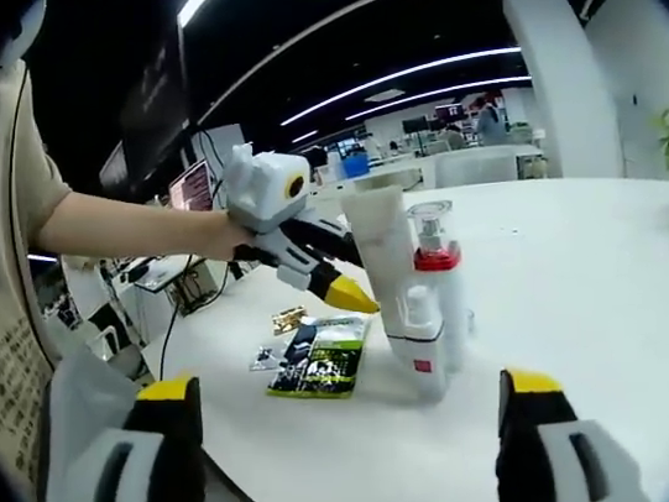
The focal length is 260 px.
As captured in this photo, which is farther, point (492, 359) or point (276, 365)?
point (276, 365)

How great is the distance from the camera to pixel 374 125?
5076mm

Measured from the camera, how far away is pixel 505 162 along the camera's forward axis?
0.93 m

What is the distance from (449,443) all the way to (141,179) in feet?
3.44

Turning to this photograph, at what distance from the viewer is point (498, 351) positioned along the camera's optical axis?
221 millimetres

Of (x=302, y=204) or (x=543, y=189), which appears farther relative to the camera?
(x=543, y=189)

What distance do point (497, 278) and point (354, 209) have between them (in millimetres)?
266

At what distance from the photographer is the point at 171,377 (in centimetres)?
35.6

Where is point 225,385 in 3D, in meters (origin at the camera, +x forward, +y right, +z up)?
(0.312, -0.158, -0.189)

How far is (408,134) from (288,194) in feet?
16.83

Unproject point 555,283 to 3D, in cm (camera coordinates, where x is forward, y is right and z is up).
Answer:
(26.8, 31.3, -4.3)

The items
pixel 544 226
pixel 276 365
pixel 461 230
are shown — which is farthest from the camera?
pixel 461 230

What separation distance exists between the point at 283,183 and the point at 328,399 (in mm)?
224

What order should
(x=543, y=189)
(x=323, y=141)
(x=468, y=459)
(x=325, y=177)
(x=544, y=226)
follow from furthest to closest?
(x=323, y=141) → (x=325, y=177) → (x=543, y=189) → (x=544, y=226) → (x=468, y=459)

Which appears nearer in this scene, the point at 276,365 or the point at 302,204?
the point at 302,204

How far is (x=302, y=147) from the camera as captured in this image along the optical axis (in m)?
5.43

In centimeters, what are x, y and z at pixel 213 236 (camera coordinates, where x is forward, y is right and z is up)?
(26.3, -13.3, 1.6)

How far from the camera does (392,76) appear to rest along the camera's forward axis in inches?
150.61

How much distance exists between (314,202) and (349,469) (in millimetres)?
3166

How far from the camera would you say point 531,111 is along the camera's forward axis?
3609 mm

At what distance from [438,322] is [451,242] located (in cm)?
6.6

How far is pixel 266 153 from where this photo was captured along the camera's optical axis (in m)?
0.23

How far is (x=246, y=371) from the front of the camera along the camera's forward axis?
1.086ft
